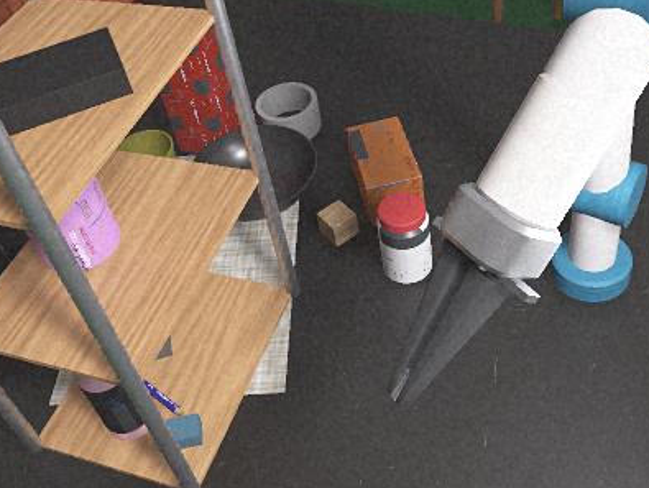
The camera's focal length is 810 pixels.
The box seen at [20, 94]: more than 0.25 meters from the lens or not? (yes/no) -> Yes
The spot at pixel [255, 82]: more than 2 meters from the lens or not? (yes/no) -> No
The jar seen at [405, 237]: more than 2 meters from the lens or not? (yes/no) -> No
The spot at pixel [312, 137]: more than 0.5 meters from the lens or not? (yes/no) -> Yes
The spot at pixel [334, 130]: more than 0.8 meters from the lens or not? (yes/no) -> Yes
The spot at pixel [237, 368]: more than 1.3 meters from the lens or not? (yes/no) -> No
